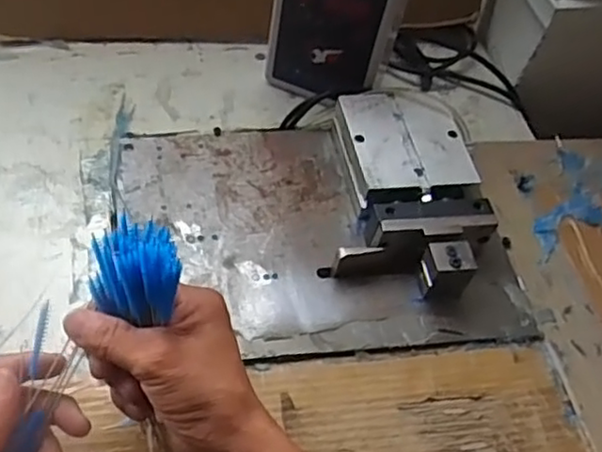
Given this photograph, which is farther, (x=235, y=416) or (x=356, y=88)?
(x=356, y=88)

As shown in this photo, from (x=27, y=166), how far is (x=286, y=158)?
23.4cm

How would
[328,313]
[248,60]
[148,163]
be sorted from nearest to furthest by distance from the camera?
1. [328,313]
2. [148,163]
3. [248,60]

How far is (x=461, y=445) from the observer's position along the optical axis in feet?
1.53

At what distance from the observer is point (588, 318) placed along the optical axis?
21.48 inches

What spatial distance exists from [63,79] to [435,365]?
44.2 cm

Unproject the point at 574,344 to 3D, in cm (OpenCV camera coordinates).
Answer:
(20.6, 9.1, 52.6)

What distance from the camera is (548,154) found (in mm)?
655

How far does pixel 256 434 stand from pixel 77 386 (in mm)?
163

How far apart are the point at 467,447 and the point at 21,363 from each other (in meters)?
0.30

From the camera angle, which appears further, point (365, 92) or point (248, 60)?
point (248, 60)

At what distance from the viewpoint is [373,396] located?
47.4cm

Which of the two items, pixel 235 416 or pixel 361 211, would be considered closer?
pixel 235 416

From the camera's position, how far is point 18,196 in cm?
54.1

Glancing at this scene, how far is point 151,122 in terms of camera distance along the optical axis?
61.7 cm

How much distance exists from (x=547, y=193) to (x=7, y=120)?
503 millimetres

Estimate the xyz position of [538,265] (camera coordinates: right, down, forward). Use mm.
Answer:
(196, 33, 572)

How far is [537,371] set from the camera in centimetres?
50.9

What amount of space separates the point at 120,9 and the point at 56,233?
11.00 inches

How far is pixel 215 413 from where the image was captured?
1.152 ft

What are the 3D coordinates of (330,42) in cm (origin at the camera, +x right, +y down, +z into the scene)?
(2.6, -16.7, 60.7)

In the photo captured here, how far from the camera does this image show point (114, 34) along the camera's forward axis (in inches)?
27.11

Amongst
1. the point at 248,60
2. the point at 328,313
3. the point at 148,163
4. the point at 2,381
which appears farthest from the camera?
the point at 248,60
